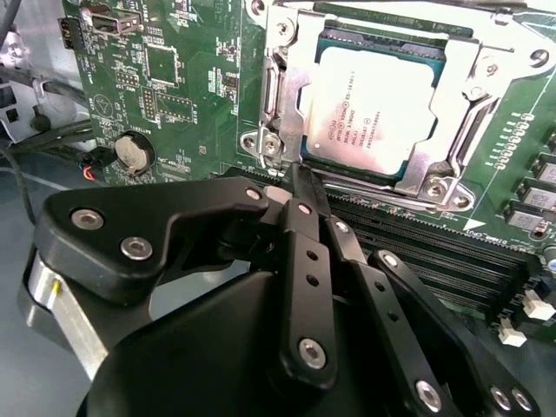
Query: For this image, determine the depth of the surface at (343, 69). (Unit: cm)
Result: 12.2cm
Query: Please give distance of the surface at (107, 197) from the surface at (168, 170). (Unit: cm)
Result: 11.2cm
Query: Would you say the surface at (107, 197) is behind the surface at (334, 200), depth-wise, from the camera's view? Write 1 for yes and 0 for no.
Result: 0
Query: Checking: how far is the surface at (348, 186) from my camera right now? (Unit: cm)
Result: 15.2cm
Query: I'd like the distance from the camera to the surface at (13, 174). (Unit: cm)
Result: 22.4cm
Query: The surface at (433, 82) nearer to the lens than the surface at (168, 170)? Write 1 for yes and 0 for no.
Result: 1
